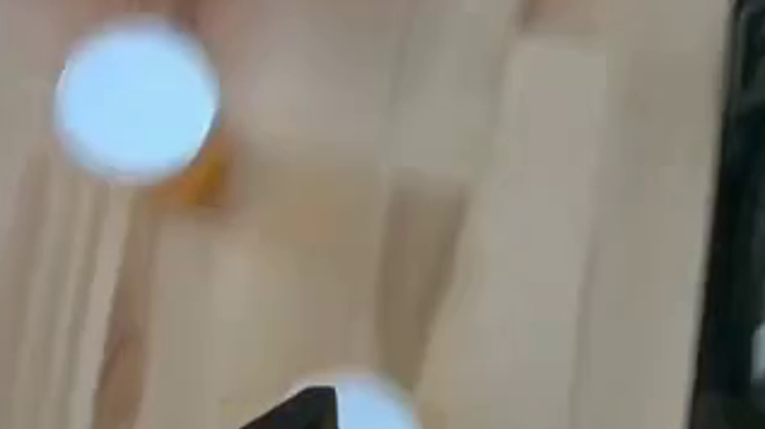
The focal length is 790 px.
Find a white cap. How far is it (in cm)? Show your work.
Position in the image: (138, 90)
Opposite edges: (65, 65), (205, 135)
Size in the image = sqrt((205 - 65)^2 + (135 - 65)^2) = 157 px
Physical size: about 4.5 cm
Distance from the camera = focal length * physical size / size in the image = 790 * 4.5 / 157 = 22.6 cm
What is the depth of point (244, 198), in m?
0.295
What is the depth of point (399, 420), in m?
0.235
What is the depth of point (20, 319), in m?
0.278
